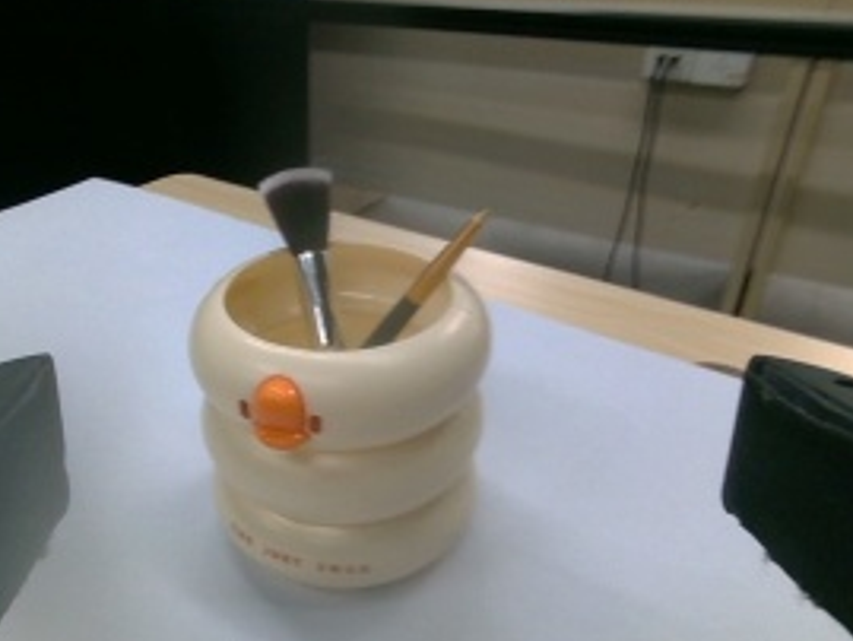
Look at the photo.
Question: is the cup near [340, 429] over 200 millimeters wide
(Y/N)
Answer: N

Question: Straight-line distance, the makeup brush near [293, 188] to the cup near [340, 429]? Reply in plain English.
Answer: Close to 96 millimeters.

